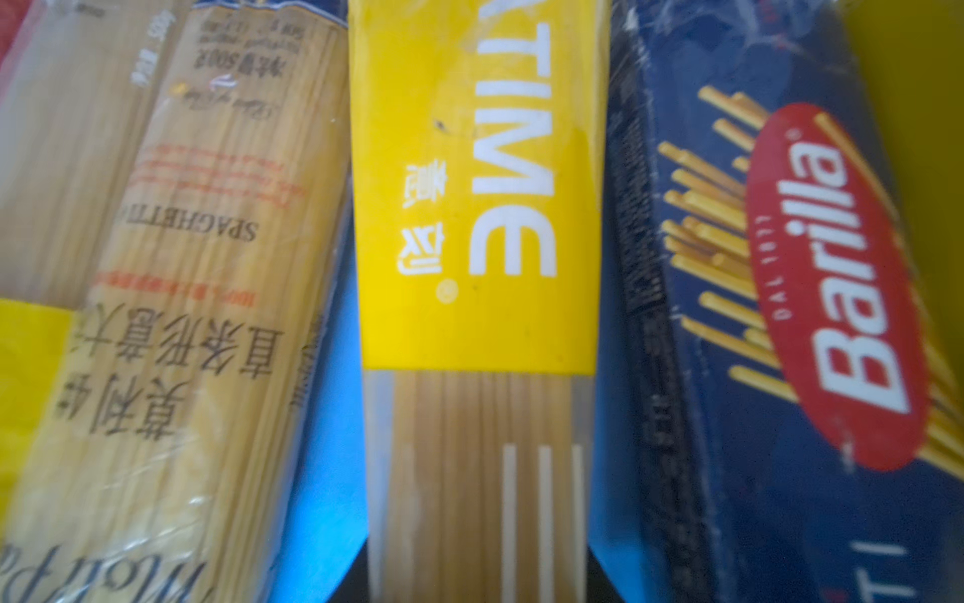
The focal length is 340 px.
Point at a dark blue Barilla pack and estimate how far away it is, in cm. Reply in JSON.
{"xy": [798, 392], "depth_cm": 7.5}
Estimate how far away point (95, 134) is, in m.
0.119
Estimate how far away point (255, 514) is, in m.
0.095
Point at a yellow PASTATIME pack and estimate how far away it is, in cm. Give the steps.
Position in the image: (480, 80)
Edges: (355, 186), (601, 186)
Span in the image = 601 - 355 = 246 px
Actual span ≈ 5.0 cm
Distance = focal length × actual span / span in the image = 340 × 5.0 / 246 = 6.9 cm
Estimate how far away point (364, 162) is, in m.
0.070
